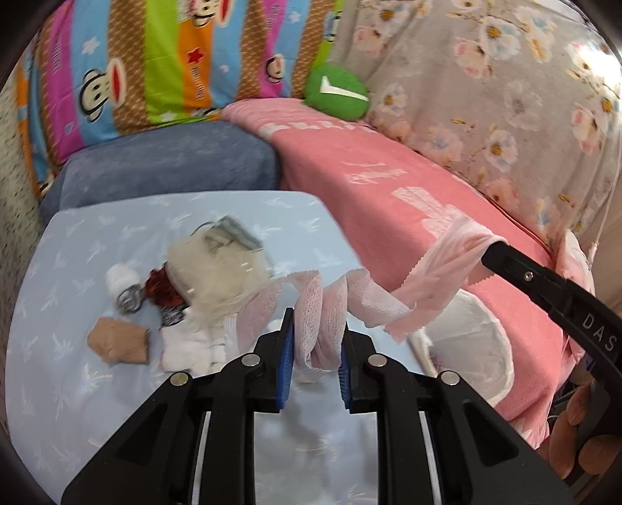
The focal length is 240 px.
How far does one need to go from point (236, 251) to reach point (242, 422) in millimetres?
257

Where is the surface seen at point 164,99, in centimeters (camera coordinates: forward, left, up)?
(60.4, 55.8, 56.6)

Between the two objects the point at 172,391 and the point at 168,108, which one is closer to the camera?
the point at 172,391

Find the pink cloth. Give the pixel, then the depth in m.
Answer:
(446,264), 0.137 m

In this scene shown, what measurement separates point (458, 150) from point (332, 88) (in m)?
0.692

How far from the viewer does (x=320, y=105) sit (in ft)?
3.488

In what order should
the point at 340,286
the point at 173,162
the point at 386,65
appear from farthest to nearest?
the point at 386,65 → the point at 173,162 → the point at 340,286

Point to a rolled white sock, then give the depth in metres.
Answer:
(122, 278), 0.226 metres

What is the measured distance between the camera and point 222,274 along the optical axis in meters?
0.265

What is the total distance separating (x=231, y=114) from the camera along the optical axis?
839mm

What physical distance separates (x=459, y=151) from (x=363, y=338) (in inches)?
43.80

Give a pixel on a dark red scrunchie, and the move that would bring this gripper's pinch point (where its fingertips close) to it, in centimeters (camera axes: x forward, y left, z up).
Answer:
[159, 287], offset (10.9, 18.7, -0.5)

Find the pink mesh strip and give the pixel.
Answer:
(319, 310)

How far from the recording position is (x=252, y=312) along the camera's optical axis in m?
0.123

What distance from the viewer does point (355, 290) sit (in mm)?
129

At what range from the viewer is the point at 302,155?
0.656 m

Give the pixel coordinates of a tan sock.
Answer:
(118, 343)

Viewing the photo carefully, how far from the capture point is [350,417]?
0.233 m

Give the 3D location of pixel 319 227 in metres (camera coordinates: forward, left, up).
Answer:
(0.473, -0.006, 0.054)

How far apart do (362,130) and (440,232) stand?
73.5 centimetres

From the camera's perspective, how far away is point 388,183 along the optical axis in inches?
24.26

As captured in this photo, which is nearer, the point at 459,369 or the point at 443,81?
the point at 459,369

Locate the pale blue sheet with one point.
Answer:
(116, 407)
